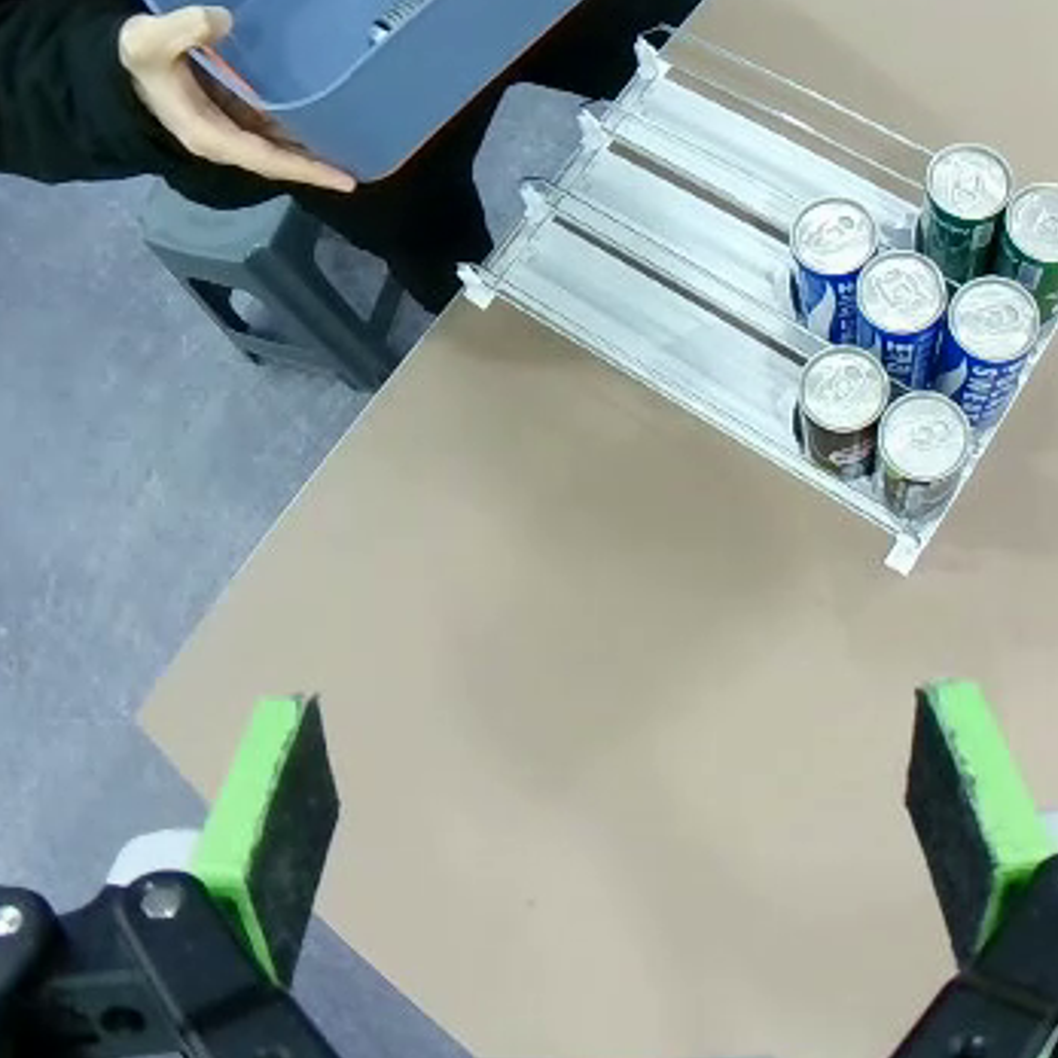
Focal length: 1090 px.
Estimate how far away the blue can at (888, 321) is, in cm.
62.8
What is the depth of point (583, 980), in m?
0.641
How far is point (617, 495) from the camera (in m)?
0.746
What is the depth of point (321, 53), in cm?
65.9
